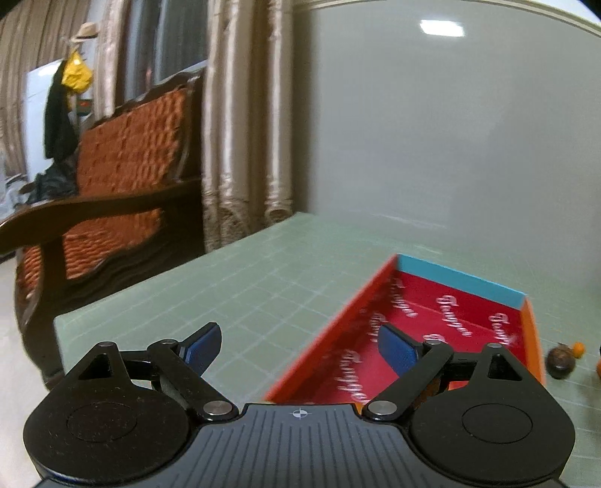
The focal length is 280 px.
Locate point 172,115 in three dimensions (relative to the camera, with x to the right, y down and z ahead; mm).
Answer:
(-359, -405, 655)

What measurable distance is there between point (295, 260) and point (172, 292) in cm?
17.9

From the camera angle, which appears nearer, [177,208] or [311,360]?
[311,360]

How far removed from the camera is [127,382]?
63mm

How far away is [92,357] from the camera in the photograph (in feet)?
0.239

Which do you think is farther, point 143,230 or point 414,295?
point 143,230

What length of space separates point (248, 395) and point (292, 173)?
1.897 ft

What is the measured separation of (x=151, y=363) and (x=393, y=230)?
0.559 meters

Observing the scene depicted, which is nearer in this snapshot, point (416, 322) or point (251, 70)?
point (416, 322)

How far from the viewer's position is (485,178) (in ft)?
1.388

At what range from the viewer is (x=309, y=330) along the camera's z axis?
0.272 meters

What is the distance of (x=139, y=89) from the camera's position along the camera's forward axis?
1314mm

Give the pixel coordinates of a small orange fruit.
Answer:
[579, 349]

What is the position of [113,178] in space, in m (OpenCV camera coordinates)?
(-0.766, -0.331, 0.929)

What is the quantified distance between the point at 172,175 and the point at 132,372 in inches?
28.01

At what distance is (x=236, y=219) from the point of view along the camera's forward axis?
611 millimetres

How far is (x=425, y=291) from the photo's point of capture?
29.7 centimetres

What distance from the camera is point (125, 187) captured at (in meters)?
0.841
